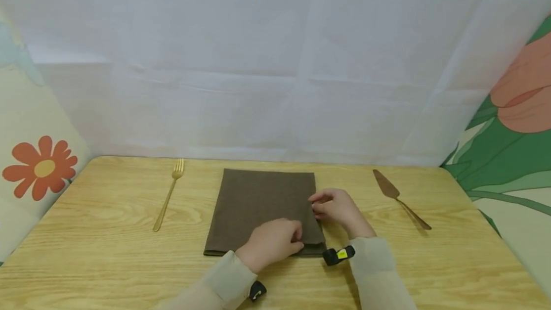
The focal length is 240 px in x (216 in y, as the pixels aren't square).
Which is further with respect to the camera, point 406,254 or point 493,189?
point 493,189

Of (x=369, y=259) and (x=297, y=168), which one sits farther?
(x=297, y=168)

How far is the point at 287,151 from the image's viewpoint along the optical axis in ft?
2.155

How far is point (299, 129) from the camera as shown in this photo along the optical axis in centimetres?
60.3

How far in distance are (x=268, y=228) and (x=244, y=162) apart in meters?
0.286

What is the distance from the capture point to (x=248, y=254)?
0.377 meters

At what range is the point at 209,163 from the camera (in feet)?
2.171

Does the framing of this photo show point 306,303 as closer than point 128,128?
Yes

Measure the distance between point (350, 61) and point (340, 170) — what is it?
32.5cm

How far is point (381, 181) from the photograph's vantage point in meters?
0.657

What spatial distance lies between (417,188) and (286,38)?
0.545m

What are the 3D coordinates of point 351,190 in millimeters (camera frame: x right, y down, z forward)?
(200, 103, 627)

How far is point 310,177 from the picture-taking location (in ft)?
2.062

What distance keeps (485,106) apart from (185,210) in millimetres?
788

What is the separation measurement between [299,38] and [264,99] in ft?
0.518

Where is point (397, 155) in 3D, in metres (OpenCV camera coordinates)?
(0.354, 0.002, 0.682)

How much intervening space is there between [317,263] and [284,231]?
5.00 inches

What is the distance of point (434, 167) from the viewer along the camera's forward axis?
0.710m

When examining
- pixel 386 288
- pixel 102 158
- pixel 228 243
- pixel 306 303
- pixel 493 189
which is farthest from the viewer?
pixel 102 158

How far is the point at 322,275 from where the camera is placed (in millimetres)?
463

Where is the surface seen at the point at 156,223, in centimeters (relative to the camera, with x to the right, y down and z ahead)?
(-24.8, 15.6, 51.6)

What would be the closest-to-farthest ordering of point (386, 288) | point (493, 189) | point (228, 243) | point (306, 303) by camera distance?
point (386, 288)
point (306, 303)
point (228, 243)
point (493, 189)

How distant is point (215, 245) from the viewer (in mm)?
477
